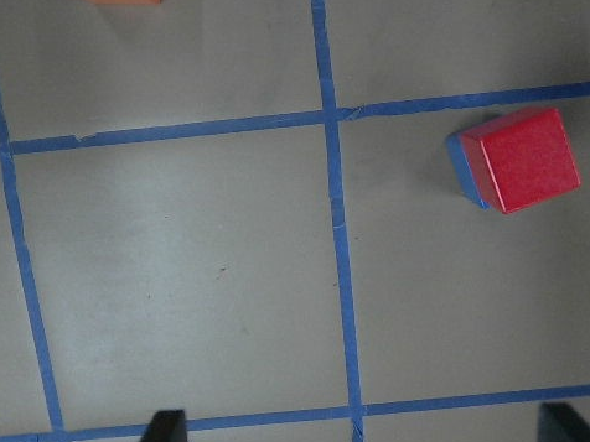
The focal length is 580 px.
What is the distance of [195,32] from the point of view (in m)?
0.417

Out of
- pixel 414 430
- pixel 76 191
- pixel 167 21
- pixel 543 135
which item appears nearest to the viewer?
pixel 543 135

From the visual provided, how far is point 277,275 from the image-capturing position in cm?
45.3

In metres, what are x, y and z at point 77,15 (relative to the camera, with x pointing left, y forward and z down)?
(0.157, 0.418, -0.149)

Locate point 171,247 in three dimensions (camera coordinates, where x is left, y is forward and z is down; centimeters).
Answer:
(9.6, 45.1, 2.0)

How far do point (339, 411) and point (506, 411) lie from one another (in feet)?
0.453

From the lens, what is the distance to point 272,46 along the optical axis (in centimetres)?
41.7

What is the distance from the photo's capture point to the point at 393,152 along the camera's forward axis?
1.410 feet

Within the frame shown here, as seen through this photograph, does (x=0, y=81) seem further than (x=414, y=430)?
No

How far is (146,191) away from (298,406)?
0.213 m

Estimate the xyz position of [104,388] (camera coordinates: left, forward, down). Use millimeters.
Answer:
(155, 477, 137)

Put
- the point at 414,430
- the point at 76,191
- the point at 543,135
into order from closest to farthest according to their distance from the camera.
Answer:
the point at 543,135, the point at 76,191, the point at 414,430

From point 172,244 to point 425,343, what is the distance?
0.216m

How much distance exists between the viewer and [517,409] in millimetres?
470

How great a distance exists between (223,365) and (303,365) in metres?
0.064

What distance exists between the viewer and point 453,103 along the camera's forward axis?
42.1cm

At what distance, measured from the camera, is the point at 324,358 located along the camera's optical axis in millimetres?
466

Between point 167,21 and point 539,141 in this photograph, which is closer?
point 539,141

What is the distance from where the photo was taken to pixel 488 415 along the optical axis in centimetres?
47.2

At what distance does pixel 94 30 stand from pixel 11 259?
0.619ft

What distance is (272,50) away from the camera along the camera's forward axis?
41.8 cm

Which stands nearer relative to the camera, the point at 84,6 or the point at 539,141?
the point at 539,141

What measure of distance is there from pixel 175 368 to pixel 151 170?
0.532ft
